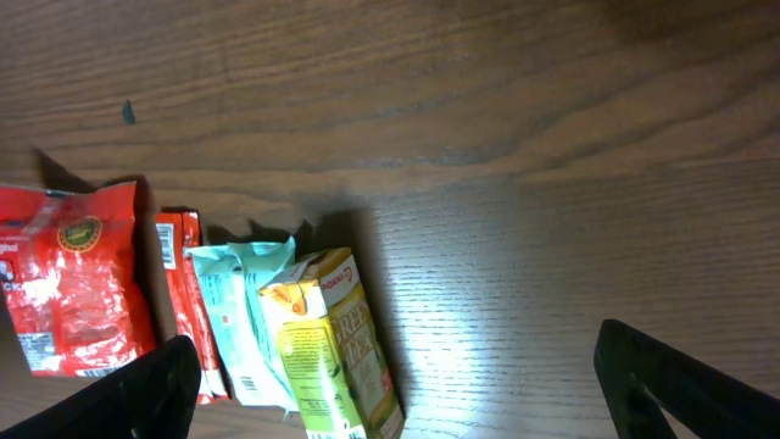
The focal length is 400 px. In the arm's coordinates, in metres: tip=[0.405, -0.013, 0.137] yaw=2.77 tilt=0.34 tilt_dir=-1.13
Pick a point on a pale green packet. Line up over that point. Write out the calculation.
Pale green packet: pixel (237, 267)
Spot straight below the gripper: (450, 229)
Gap right in the image ≈ -0.132 m
Gap up in the image ≈ -0.028 m
Image right, in the arm's axes = (cos(yaw), sin(yaw)) = (cos(2.77), sin(2.77)) = (-0.932, 0.363)
Image up, in the arm's axes = (-sin(yaw), cos(yaw)) = (-0.363, -0.932)
Move = gap right × image right + gap up × image up = -0.132 × (-0.932, 0.363) + (-0.028) × (-0.363, -0.932) = (0.133, -0.022) m
Goal = tip + move = (0.405, -0.013) + (0.133, -0.022) = (0.538, -0.035) m
Length of the move = √(0.133² + (-0.022)²) = 0.135 m
Already lined up (within 0.02 m)? 0.135 ≥ 0.02, so no
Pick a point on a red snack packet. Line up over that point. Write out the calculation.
Red snack packet: pixel (177, 226)
Spot straight below the gripper: (450, 229)
Gap right in the image ≈ -0.192 m
Gap up in the image ≈ -0.008 m
Image right, in the arm's axes = (cos(yaw), sin(yaw)) = (cos(2.77), sin(2.77)) = (-0.932, 0.363)
Image up, in the arm's axes = (-sin(yaw), cos(yaw)) = (-0.363, -0.932)
Move = gap right × image right + gap up × image up = -0.192 × (-0.932, 0.363) + (-0.008) × (-0.363, -0.932) = (0.182, -0.062) m
Goal = tip + move = (0.405, -0.013) + (0.182, -0.062) = (0.587, -0.075) m
Length of the move = √(0.182² + (-0.062)²) = 0.192 m
Already lined up (within 0.02 m)? 0.192 ≥ 0.02, so no
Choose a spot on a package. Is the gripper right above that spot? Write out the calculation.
Package: pixel (74, 298)
Spot straight below the gripper: (450, 229)
Gap right in the image ≈ -0.258 m
Gap up in the image ≈ -0.057 m
Image right, in the arm's axes = (cos(yaw), sin(yaw)) = (cos(2.77), sin(2.77)) = (-0.932, 0.363)
Image up, in the arm's axes = (-sin(yaw), cos(yaw)) = (-0.363, -0.932)
Move = gap right × image right + gap up × image up = -0.258 × (-0.932, 0.363) + (-0.057) × (-0.363, -0.932) = (0.261, -0.041) m
Goal = tip + move = (0.405, -0.013) + (0.261, -0.041) = (0.666, -0.054) m
Length of the move = √(0.261² + (-0.041)²) = 0.264 m
Lined up (within 0.02 m)? 0.264 ≥ 0.02, so no
